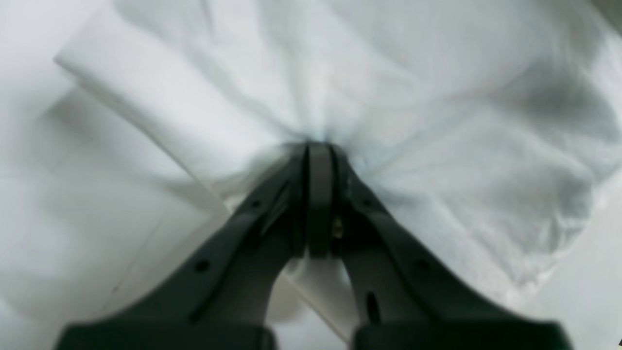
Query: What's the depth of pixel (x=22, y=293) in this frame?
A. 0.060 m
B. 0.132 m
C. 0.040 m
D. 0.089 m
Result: D. 0.089 m
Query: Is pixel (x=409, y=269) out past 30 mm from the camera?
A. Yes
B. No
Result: A. Yes
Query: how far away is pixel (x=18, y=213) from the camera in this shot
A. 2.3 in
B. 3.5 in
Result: B. 3.5 in
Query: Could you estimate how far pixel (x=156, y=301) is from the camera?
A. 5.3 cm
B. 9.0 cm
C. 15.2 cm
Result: A. 5.3 cm
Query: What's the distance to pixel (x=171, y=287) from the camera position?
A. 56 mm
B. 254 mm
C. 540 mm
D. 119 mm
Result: A. 56 mm
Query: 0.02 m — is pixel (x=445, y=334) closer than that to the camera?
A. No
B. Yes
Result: A. No
